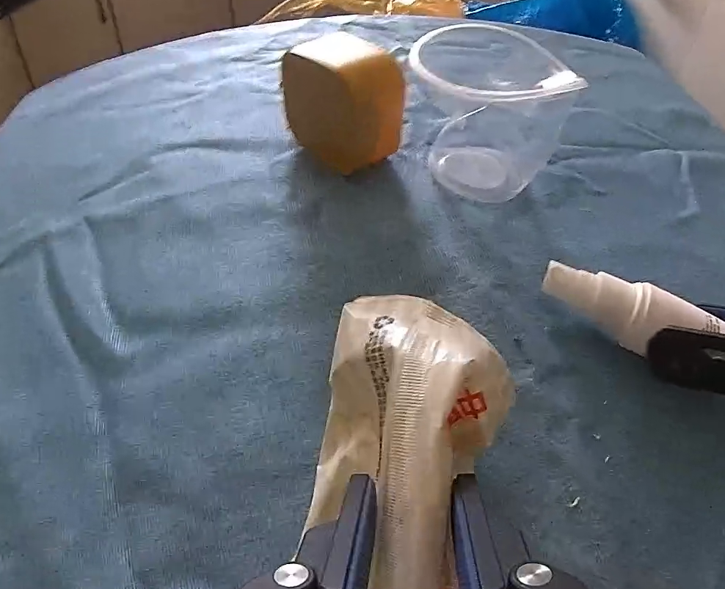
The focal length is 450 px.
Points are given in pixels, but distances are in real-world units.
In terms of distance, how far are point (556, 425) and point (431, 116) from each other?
20.2 cm

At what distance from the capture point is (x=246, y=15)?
46.06 inches

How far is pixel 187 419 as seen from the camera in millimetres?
150

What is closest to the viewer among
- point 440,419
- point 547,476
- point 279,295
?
point 440,419

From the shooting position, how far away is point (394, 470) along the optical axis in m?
0.105

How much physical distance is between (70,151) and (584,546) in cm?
37.5

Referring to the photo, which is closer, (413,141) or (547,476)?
(547,476)

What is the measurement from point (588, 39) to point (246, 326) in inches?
19.53

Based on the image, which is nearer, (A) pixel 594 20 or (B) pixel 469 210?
(B) pixel 469 210

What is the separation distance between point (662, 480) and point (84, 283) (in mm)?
267

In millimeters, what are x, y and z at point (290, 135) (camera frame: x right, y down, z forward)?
(-44, -95, 255)

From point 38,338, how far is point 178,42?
1.126ft

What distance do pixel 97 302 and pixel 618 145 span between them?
32.6cm

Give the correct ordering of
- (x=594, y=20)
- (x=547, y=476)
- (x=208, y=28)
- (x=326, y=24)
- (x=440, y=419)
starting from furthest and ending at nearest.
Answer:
(x=208, y=28) > (x=594, y=20) > (x=326, y=24) > (x=547, y=476) > (x=440, y=419)

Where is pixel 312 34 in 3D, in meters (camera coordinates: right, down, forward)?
(-0.051, -0.240, 0.362)

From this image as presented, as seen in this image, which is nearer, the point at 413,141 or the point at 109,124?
the point at 413,141

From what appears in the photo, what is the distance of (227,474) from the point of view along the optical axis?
0.138 meters

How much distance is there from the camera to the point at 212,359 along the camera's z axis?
165 mm

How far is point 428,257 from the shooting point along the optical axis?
195 mm

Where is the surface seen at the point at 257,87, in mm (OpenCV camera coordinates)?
(-78, -151, 298)

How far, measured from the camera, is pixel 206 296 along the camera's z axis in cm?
18.3

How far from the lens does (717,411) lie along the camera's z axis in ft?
0.490

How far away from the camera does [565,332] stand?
0.172 m
